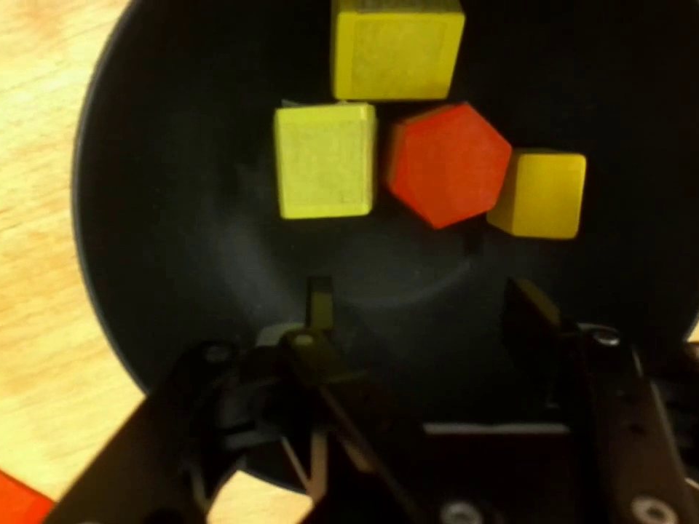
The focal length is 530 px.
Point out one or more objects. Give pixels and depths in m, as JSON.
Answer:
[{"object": "amber block", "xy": [547, 196], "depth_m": 0.174}, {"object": "black bowl", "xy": [154, 183], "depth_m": 0.163}, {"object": "red many-sided block", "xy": [449, 167], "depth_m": 0.170}, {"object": "pale yellow block", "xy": [325, 164], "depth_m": 0.167}]

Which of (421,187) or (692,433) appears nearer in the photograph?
(692,433)

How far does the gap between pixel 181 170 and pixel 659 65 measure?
0.141m

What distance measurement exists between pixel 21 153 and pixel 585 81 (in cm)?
18.9

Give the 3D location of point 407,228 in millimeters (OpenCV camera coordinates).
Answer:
(22, -13, 203)

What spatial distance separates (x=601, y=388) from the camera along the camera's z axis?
0.328 feet

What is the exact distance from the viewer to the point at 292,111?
16.1 centimetres

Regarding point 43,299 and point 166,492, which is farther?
point 43,299

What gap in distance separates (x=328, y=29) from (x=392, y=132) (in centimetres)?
3.9

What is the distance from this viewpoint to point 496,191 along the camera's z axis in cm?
17.6

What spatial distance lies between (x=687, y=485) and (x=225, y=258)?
154 millimetres

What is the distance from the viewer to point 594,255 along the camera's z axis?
7.02 inches

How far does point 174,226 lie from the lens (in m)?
0.175

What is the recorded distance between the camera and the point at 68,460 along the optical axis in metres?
0.227

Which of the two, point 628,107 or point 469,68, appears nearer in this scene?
point 628,107

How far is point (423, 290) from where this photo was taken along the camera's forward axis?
0.688 ft

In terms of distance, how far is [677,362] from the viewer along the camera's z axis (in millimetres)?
121

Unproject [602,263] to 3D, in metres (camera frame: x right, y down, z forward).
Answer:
(0.082, 0.000, 0.176)
